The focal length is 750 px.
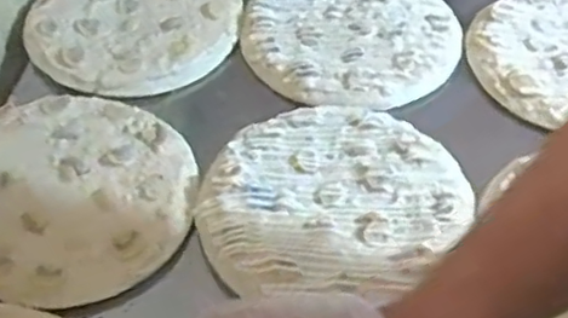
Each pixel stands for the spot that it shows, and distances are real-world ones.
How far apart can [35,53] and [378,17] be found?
1.032 ft

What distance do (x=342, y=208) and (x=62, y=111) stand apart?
0.806ft

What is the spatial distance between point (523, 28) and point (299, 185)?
28.4 centimetres

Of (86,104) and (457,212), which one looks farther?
(86,104)

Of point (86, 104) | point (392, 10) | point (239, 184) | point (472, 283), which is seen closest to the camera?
point (472, 283)

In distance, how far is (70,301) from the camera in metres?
0.51

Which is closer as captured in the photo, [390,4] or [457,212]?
[457,212]

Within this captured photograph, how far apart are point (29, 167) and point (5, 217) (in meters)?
0.05

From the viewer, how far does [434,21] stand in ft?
2.31

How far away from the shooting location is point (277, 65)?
66.1cm

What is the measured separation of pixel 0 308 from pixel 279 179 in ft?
0.71

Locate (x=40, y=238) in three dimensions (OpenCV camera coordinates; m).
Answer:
(-0.172, 0.057, 0.524)

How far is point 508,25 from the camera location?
703mm

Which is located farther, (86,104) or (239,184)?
(86,104)

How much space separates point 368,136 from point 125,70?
0.22 m

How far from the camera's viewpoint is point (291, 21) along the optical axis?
69.9cm

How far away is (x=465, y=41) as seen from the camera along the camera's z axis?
2.272 ft

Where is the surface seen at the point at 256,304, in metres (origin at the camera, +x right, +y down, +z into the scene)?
(-0.011, 0.058, 0.299)

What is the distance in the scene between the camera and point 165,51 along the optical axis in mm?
660

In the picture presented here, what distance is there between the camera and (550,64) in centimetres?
66.4

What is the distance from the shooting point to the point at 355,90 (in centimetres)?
64.1

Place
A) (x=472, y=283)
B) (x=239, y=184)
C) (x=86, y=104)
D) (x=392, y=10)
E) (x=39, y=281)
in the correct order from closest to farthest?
(x=472, y=283) → (x=39, y=281) → (x=239, y=184) → (x=86, y=104) → (x=392, y=10)

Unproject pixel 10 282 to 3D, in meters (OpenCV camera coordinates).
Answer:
(-0.188, 0.085, 0.507)
